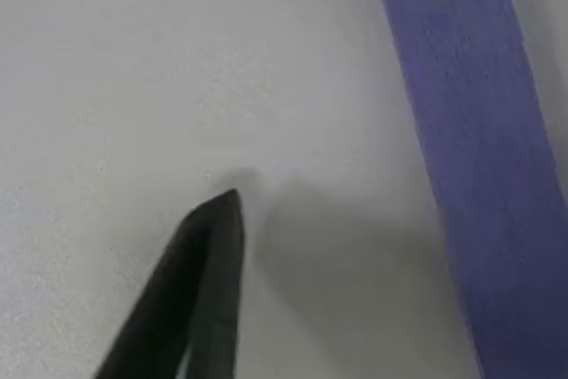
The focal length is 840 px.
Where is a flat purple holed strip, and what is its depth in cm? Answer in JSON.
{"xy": [498, 203], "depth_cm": 12.4}
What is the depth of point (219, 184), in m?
0.135
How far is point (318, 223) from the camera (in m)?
0.135
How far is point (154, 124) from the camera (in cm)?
13.6
